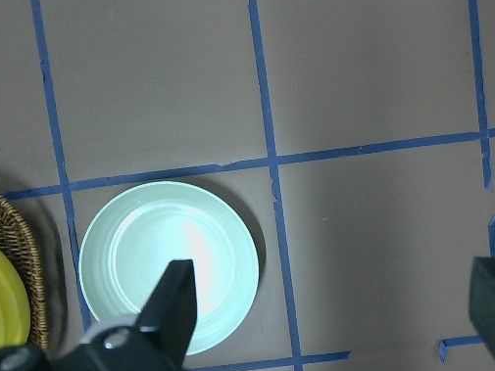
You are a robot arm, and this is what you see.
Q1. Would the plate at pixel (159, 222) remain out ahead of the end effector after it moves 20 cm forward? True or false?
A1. True.

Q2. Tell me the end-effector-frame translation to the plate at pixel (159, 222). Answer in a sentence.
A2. In the end effector's frame, the offset from the fingertips to the plate at pixel (159, 222) is 17.7 cm to the left, 10.5 cm down and 34.0 cm forward.

